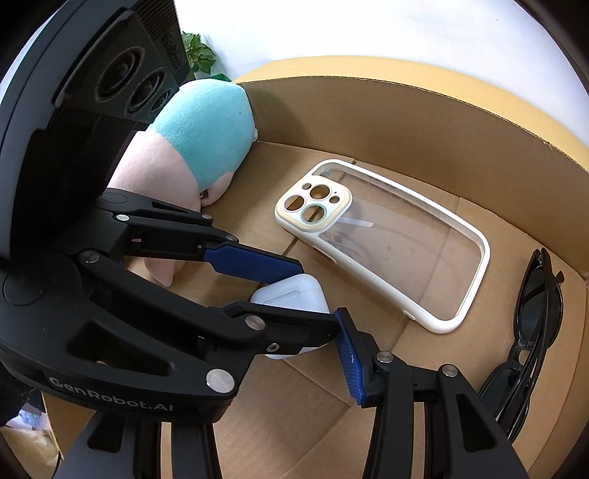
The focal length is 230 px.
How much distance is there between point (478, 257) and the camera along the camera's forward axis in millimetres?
108

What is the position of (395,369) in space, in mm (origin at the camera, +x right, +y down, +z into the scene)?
(37, 41, 68)

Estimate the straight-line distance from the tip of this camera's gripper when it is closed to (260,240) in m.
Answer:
0.070

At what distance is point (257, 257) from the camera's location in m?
0.124

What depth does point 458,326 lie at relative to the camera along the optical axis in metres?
0.102

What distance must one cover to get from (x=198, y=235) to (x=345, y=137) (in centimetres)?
14.3

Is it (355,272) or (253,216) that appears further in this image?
(253,216)

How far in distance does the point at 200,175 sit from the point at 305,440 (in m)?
0.196

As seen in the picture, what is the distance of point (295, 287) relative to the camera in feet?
0.409

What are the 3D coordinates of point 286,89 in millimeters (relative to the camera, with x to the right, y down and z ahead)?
(-4, -143, 158)

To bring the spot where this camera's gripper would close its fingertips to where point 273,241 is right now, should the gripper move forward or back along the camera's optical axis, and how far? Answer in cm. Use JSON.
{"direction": "forward", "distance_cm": 4.0}

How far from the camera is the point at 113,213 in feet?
0.275

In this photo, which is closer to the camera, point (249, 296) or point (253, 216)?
point (249, 296)

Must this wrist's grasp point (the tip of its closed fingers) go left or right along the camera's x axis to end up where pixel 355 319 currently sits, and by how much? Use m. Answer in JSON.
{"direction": "right", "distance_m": 0.036}

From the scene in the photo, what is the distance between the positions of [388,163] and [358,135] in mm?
34

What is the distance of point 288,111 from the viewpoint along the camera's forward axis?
0.597 feet

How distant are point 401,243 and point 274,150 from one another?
169 mm

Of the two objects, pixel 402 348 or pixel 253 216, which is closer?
pixel 402 348

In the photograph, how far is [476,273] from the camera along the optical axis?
0.104 m

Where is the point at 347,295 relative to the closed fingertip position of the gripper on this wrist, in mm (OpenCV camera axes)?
(33, -11, 5)

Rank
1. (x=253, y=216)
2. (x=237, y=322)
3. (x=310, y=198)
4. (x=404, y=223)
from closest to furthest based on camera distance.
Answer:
(x=237, y=322)
(x=404, y=223)
(x=310, y=198)
(x=253, y=216)

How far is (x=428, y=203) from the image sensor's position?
135 mm

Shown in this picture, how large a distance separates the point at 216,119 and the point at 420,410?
0.236m

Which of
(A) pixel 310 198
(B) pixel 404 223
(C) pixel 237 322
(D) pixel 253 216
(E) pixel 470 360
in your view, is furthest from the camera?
(D) pixel 253 216

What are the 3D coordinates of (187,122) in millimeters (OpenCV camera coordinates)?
(-78, -99, 136)

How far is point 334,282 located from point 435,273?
0.216 ft

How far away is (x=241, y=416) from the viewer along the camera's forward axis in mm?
114
